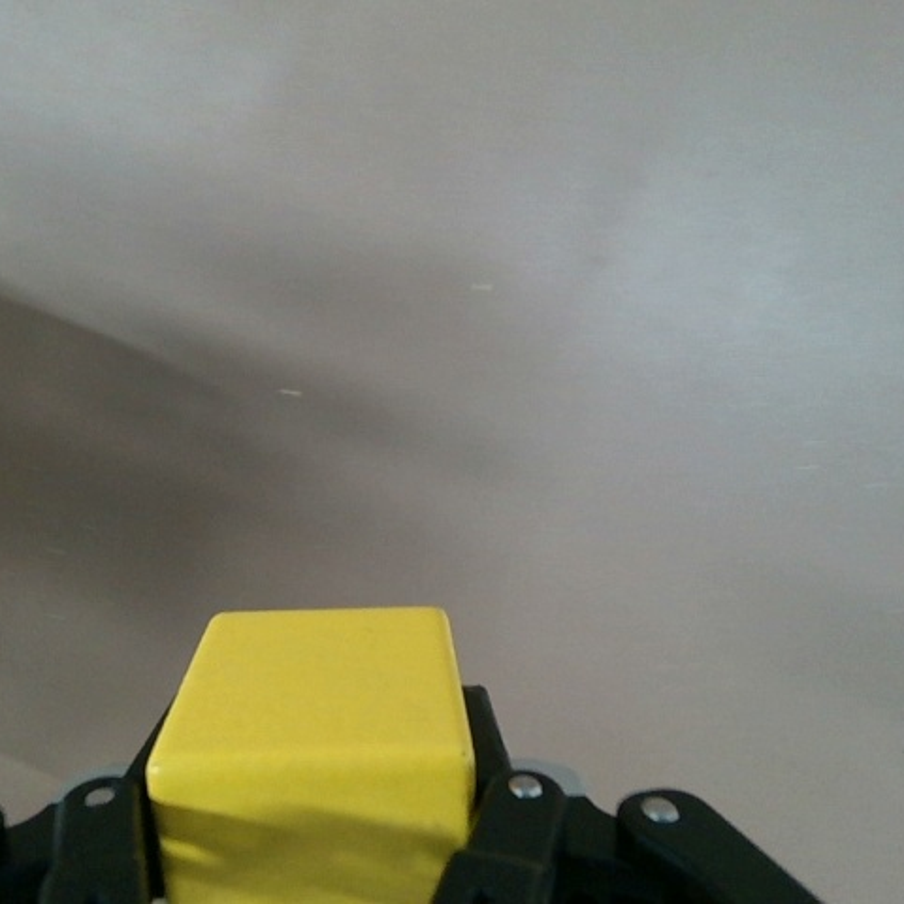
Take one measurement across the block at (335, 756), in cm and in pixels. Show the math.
Actual size ≈ 5.0 cm
Opposite edges: (151, 756), (473, 756)
Apparent size = 473 − 151 = 322 px
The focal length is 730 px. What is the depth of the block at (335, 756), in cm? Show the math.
Depth = focal length × actual size ÷ apparent size = 730 × 5.0 ÷ 322 = 11.3 cm
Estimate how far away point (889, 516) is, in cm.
41.9
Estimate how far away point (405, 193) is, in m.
0.423
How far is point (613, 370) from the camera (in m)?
0.428
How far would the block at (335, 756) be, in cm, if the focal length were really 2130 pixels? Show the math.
Depth = focal length × actual size ÷ apparent size = 2130 × 5.0 ÷ 322 = 33.1 cm
